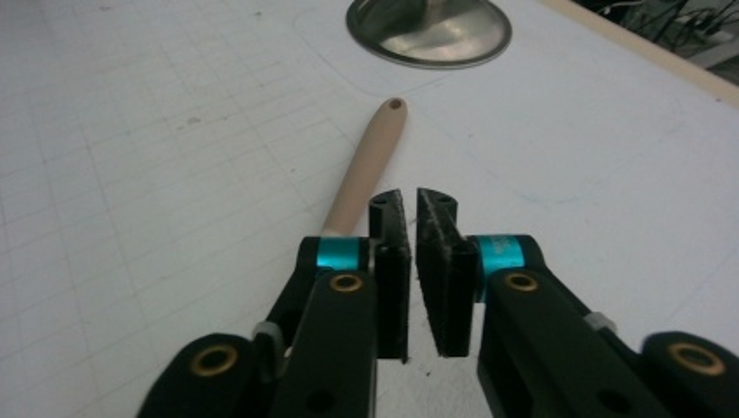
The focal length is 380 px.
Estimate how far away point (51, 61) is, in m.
0.287
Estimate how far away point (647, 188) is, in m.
0.229
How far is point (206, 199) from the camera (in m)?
0.214
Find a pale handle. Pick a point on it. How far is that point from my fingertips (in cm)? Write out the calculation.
Where the fingertips would meet: pixel (399, 230), depth: about 11.2 cm
Pale handle: pixel (379, 143), depth: about 23.3 cm
Forward = object depth - fingertip depth = 23.3 - 11.2 = 12.1 cm
Right of the fingertips: about -0.3 cm
Down from the fingertips: about -4.6 cm
Total distance = sqrt(forward^2 + right^2 + down^2) = sqrt(12.1^2 + (-0.3)^2 + (-4.6)^2) = 12.9 cm
